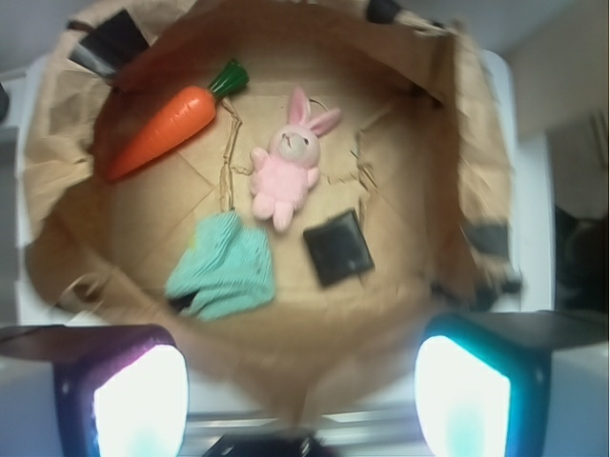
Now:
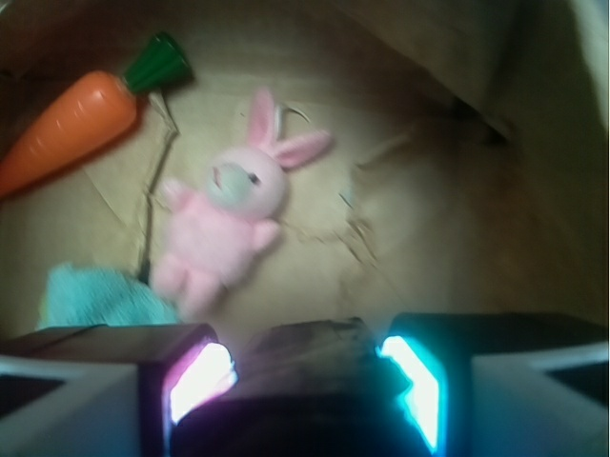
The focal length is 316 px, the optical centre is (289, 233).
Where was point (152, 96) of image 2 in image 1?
[225, 100]
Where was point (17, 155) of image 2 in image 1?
[139, 147]
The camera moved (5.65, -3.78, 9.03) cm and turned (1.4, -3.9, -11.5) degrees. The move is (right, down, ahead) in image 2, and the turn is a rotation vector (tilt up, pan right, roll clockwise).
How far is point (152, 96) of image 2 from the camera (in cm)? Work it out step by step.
Match in image 1: (225, 100)
Lens distortion: small
Corrected for the turn = (225, 100) rotated by (-1.4, 3.9, 11.5) degrees = (274, 102)
Disparity in x = 274 − 152 = 122 px
Pixels from centre = 274 − 289 = -15 px
Depth = (focal length × move right − pixels from centre × move ahead) ÷ disparity = (316 × 5.65 − (-15) × 9.03) ÷ 122 = (1785.4 − (-135.45)) ÷ 122 = 1920.85 ÷ 122 = 15.7 cm
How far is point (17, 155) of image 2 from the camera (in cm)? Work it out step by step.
Match in image 1: (139, 147)
Lens distortion: too large to triangulate
Estimated depth ≈ 14.7 cm
